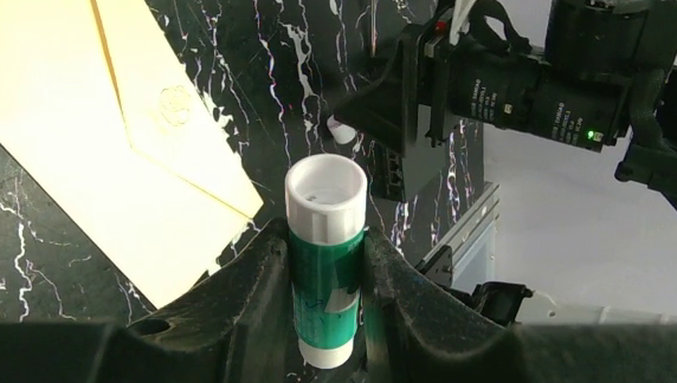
* **depth to the spot at pixel column 302, row 50:** 413mm
* **extra camera distance the spot at pixel column 271, row 95 compared to the spot at pixel column 62, row 41:** 135mm
* **nearest to cam (the spot at pixel column 423, row 78|the spot at pixel column 513, row 170):** The spot at pixel column 423, row 78
* **the spot at pixel column 129, row 141 depth estimate:** 299mm
* **the spot at pixel column 8, row 225 depth (from camera):** 255mm
* **real distance the spot at pixel column 8, row 225 to the spot at pixel column 62, row 41:** 97mm
